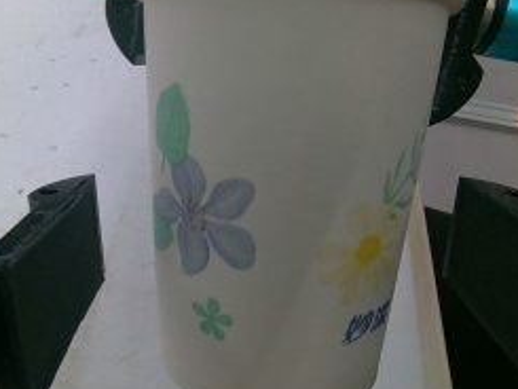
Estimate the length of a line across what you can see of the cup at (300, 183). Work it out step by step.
Physical size ≈ 5.2 cm
Opposite edges: (153, 195), (416, 174)
Apparent size = √((416 - 153)² + (195 - 174)²) = 264 px
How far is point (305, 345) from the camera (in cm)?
9.1
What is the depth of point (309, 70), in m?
0.076
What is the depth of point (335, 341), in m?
0.094
